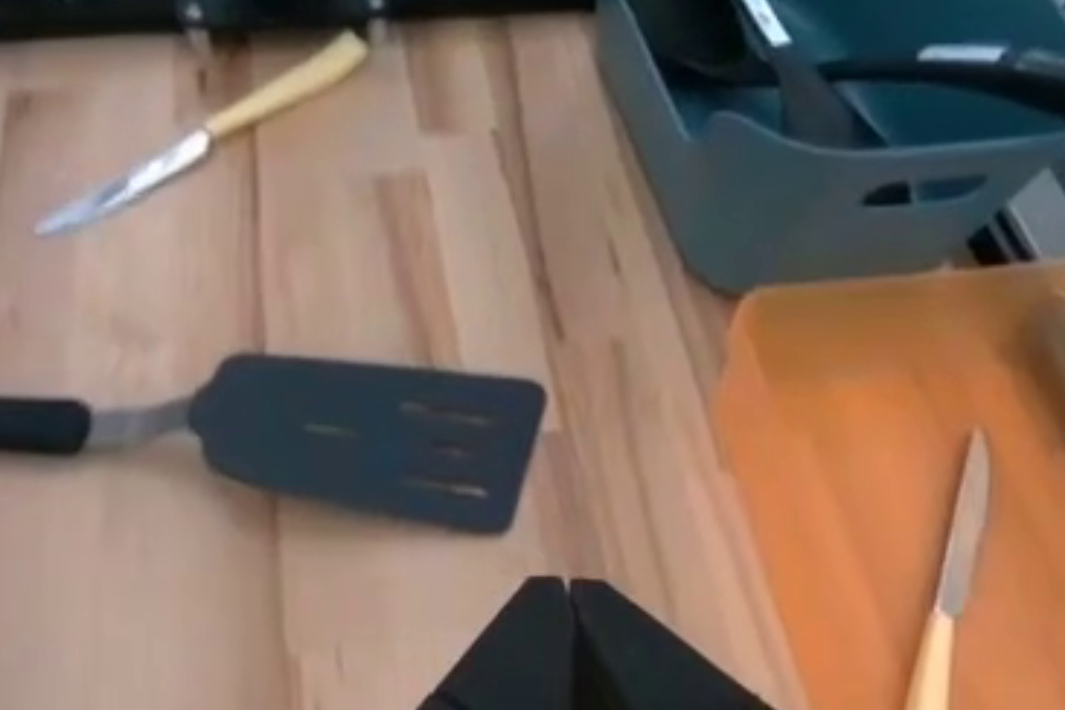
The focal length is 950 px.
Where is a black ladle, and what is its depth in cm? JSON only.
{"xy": [708, 42], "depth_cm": 54.1}
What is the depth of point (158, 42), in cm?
56.5
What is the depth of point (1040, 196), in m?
1.77
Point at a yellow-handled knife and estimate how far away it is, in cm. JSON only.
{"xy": [333, 62], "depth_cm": 55.1}
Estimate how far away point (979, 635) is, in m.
0.41
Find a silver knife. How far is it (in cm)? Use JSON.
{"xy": [926, 699], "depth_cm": 38.0}
